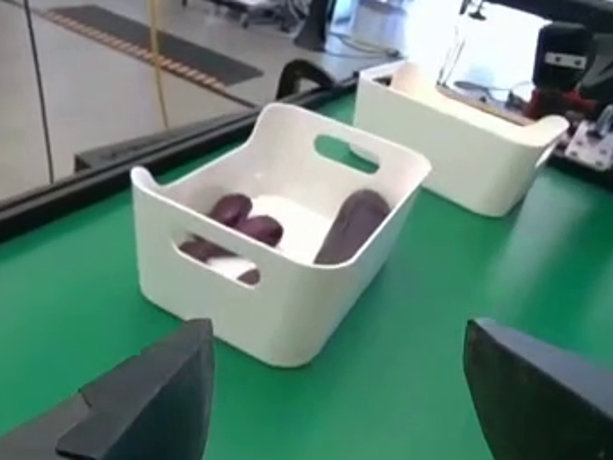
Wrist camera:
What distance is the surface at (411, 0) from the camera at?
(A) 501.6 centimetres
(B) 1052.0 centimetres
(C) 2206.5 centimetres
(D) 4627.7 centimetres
A
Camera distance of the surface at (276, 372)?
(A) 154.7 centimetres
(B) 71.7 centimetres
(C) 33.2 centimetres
C
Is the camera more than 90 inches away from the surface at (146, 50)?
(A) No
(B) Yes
B
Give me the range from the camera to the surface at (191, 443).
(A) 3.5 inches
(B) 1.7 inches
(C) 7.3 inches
A
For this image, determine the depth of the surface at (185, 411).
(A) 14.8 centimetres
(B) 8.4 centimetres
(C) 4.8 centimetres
B
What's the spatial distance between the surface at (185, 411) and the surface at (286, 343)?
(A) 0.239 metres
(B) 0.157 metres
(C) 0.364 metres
A
